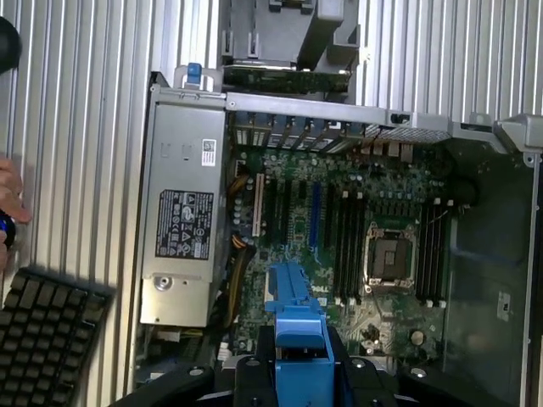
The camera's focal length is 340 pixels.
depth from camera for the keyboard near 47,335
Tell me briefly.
The depth of the keyboard near 47,335 is 42.8cm.
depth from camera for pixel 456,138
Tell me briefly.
The depth of pixel 456,138 is 36.1cm.
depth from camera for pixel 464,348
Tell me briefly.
The depth of pixel 464,348 is 44.8cm.
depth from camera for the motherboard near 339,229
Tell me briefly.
The depth of the motherboard near 339,229 is 47.6cm.
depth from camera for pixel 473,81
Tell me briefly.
The depth of pixel 473,81 is 52.1cm.
